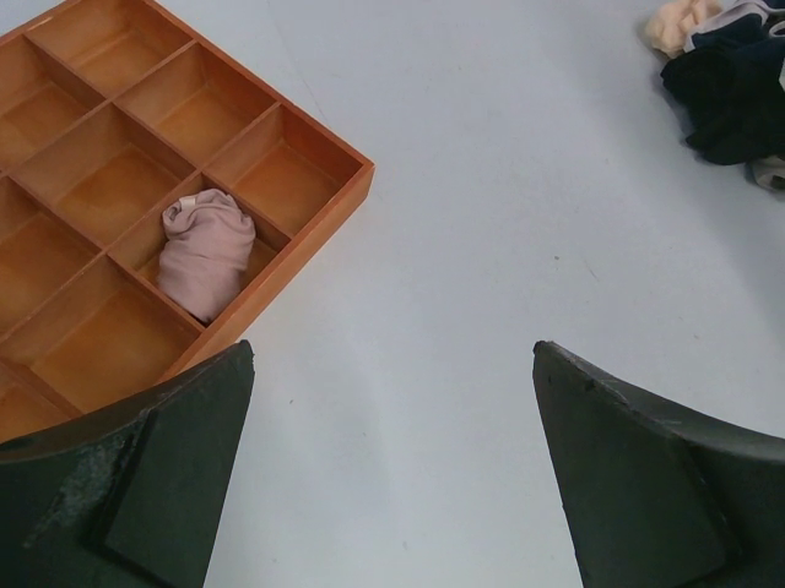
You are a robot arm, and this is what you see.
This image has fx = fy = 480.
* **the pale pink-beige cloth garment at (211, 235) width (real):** 57mm
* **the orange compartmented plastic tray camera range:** 339mm
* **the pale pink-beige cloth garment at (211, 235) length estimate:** 93mm
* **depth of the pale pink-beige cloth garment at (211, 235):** 323mm
